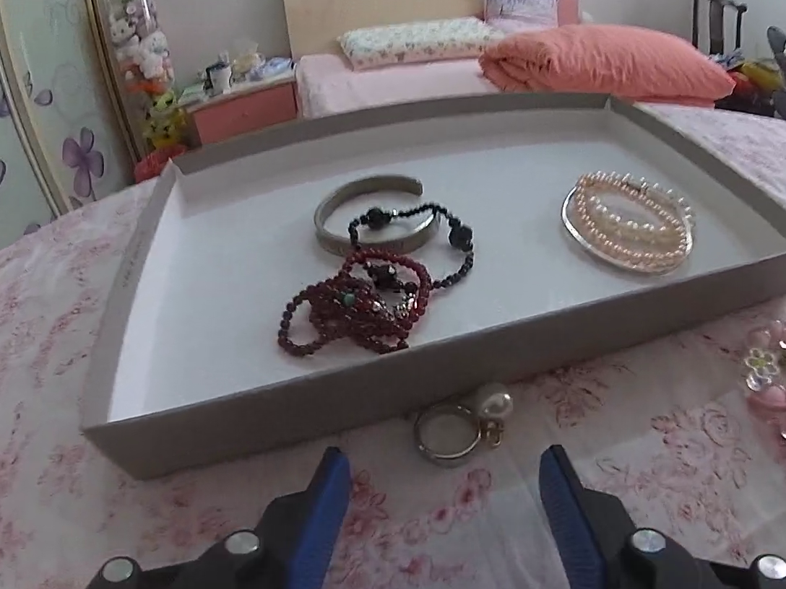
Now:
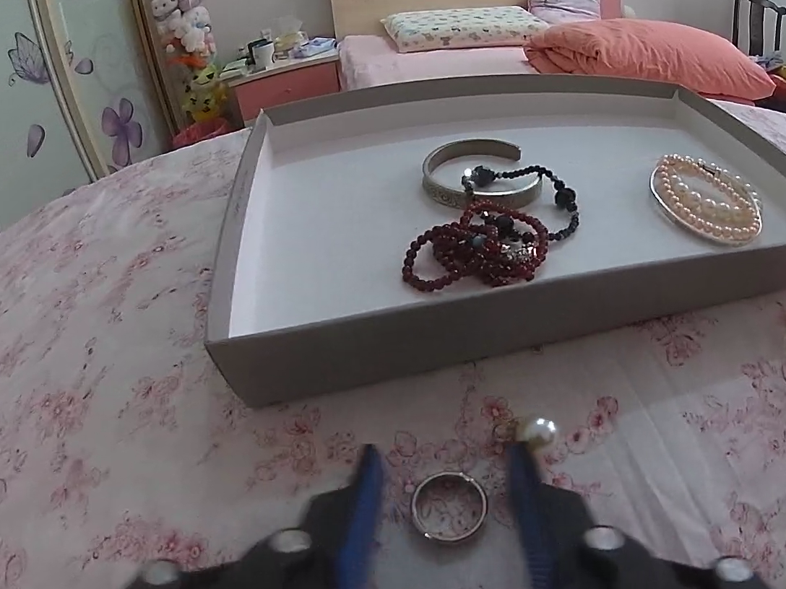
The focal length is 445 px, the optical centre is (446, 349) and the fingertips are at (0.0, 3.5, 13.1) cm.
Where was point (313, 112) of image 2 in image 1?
[228, 155]
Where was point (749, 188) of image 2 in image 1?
[681, 203]
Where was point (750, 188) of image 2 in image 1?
[683, 202]
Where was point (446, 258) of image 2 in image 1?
[318, 319]
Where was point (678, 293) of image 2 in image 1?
[583, 339]
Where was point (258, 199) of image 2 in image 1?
[161, 257]
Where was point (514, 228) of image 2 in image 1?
[396, 278]
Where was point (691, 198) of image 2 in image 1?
[609, 222]
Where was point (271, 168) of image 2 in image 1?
[181, 219]
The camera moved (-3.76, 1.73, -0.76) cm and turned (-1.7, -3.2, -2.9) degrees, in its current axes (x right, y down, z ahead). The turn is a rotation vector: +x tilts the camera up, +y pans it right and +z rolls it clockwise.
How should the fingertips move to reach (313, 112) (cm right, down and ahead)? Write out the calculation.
Match in image 1: (228, 155)
Lens distortion: too large to triangulate
Estimated depth ≈ 24.8 cm
Right of the camera ≈ -8.6 cm
Down from the camera ≈ -15.2 cm
Offset = (right, down, depth) − fingertips = (-8.6, -15.2, 24.8) − (0.0, 3.5, 13.1) = (-8.6, -18.7, 11.7) cm
If I closed now, would that point be between the fingertips? no
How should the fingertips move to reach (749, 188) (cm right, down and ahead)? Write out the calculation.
Match in image 1: (681, 203)
Lens distortion: too large to triangulate
Estimated depth ≈ 21.6 cm
Right of the camera ≈ 18.8 cm
Down from the camera ≈ -10.0 cm
Offset = (right, down, depth) − fingertips = (18.8, -10.0, 21.6) − (0.0, 3.5, 13.1) = (18.8, -13.5, 8.5) cm
If I closed now, would that point be between the fingertips? no
